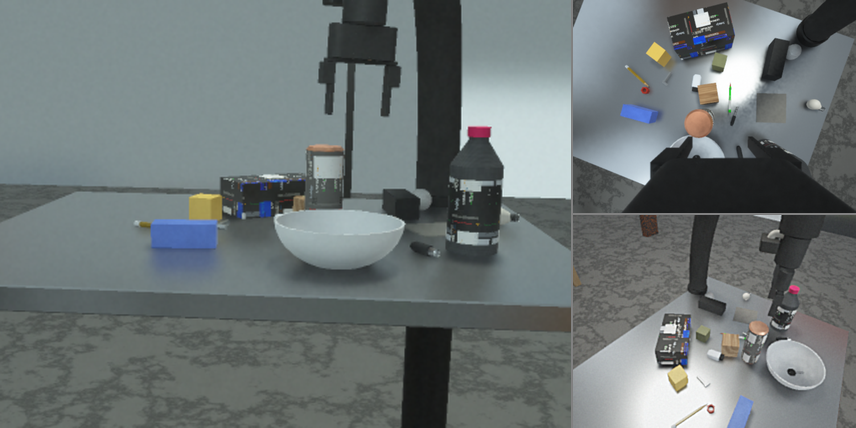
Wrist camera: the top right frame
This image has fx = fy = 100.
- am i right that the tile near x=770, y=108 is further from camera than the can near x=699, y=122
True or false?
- true
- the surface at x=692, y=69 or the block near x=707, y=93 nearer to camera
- The block near x=707, y=93.
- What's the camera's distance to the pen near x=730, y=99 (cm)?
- That's 31.5 centimeters.
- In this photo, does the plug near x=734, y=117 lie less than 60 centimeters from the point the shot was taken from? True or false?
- true
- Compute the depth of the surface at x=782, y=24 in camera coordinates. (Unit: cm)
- It's roughly 32.2 centimeters from the lens.
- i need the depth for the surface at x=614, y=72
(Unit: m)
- It's about 0.331 meters away.
